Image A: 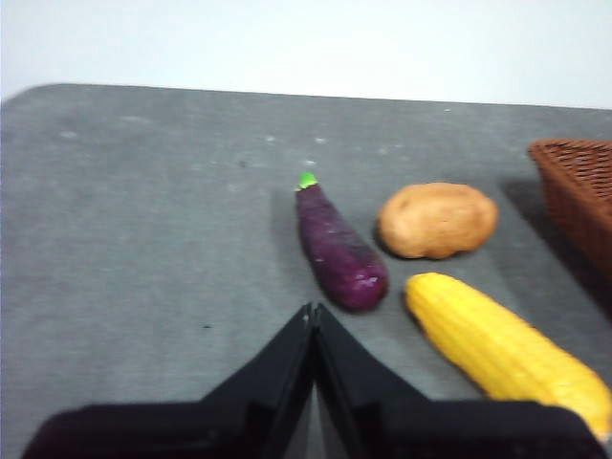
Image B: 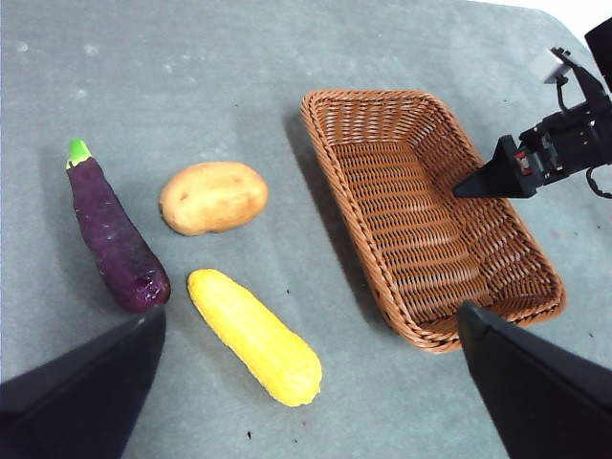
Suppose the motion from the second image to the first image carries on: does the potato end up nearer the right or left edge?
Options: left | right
right
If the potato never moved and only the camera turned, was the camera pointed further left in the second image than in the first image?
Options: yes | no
no
